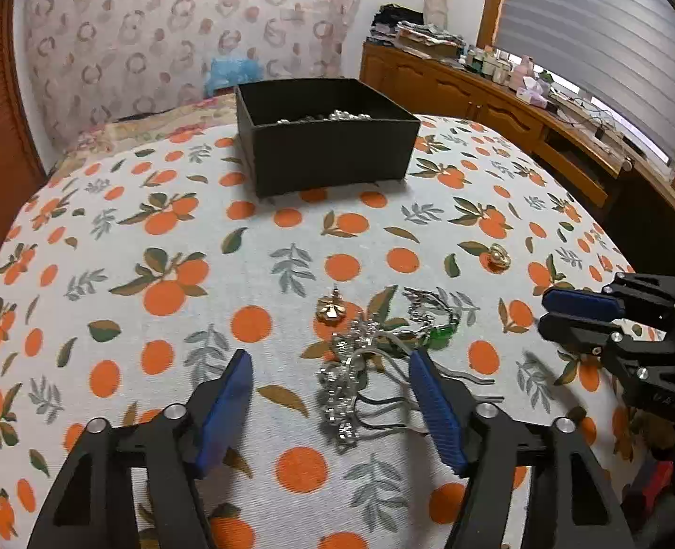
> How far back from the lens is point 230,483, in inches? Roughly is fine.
4in
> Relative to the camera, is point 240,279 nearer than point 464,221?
yes
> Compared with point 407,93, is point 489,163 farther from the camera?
no
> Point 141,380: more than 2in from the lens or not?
yes
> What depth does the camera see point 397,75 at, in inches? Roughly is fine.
62in
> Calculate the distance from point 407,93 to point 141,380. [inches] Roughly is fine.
78in
